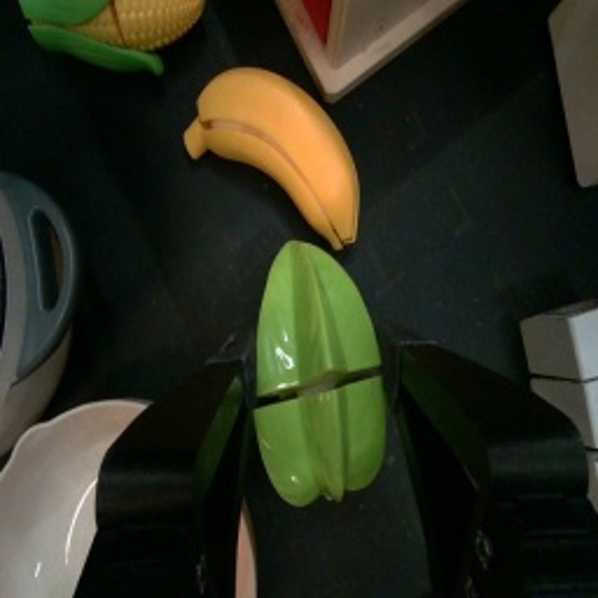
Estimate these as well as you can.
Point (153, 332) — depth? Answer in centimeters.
18.1 cm
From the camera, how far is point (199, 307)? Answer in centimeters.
18.4 cm
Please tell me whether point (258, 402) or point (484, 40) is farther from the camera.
point (484, 40)
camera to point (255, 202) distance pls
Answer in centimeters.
19.0 cm
